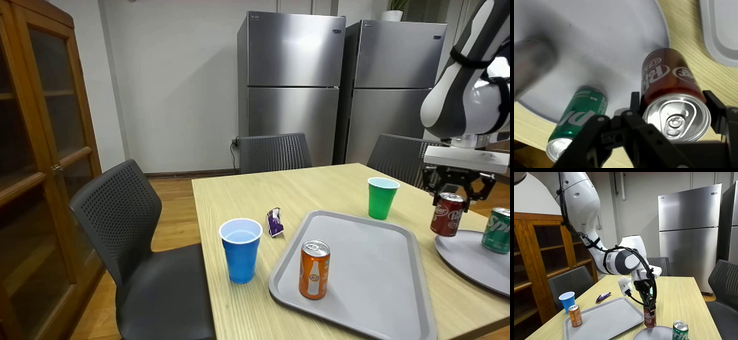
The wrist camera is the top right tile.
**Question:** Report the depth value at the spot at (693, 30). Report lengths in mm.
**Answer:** ~239 millimeters.

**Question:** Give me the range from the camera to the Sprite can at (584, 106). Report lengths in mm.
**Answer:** ~247 millimeters.

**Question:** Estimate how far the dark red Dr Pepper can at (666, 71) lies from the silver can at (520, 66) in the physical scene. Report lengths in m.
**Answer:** ~0.158 meters.

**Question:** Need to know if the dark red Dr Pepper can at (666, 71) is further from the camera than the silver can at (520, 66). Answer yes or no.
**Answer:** No.

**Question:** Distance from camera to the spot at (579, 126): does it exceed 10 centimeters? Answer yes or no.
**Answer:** Yes.

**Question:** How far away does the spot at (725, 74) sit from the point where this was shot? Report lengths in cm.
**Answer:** ~26.4 centimeters.

